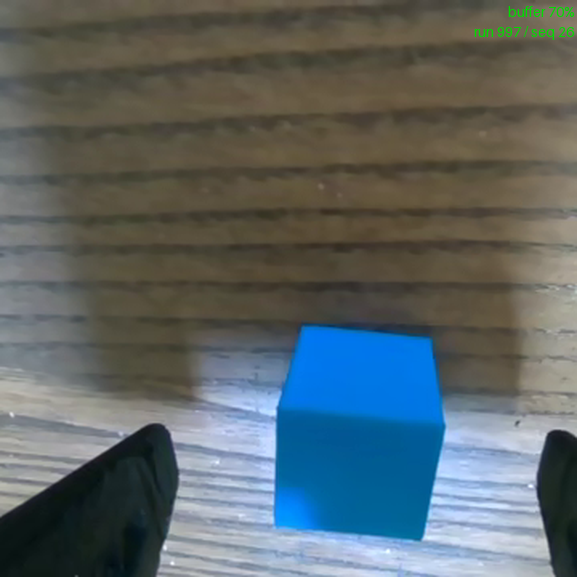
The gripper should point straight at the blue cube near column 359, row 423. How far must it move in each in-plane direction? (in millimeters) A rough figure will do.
1 right, 18 up
